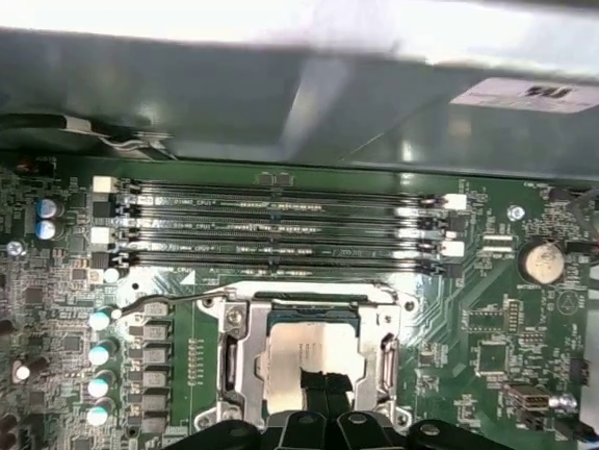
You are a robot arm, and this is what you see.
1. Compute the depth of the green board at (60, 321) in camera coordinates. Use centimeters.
18.1 cm.
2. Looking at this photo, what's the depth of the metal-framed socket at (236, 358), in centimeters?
18.5 cm.
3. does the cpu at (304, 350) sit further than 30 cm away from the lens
No.
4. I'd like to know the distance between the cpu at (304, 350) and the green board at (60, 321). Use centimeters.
10.9 cm.
